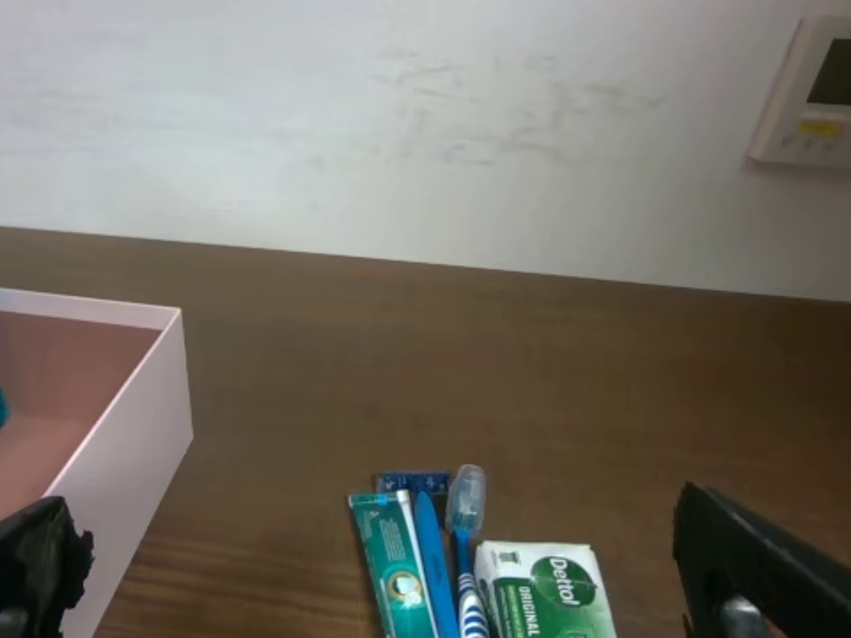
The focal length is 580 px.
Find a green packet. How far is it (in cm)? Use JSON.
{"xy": [382, 511], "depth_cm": 30.5}
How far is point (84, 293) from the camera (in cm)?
52.1
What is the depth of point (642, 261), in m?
0.62
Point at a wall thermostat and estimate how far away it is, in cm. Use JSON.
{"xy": [843, 117], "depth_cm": 53.5}
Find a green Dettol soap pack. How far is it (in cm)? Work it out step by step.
Pixel: (539, 576)
Edges: (481, 589), (603, 589)
Apparent span = 603 - 481 = 122 px
Real span ≈ 5.2 cm
Distance from the camera = focal length × real span / apparent span = 580 × 5.2 / 122 = 24.7 cm
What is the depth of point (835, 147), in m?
0.55
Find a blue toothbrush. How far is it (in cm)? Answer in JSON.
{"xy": [468, 488], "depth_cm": 30.6}
